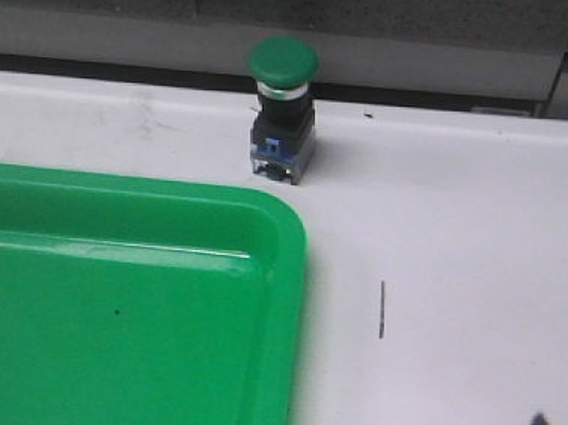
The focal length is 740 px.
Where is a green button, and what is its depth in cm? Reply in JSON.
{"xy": [282, 62], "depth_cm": 39.7}
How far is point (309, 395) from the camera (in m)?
0.358
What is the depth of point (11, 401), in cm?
34.9
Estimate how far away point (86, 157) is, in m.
0.452
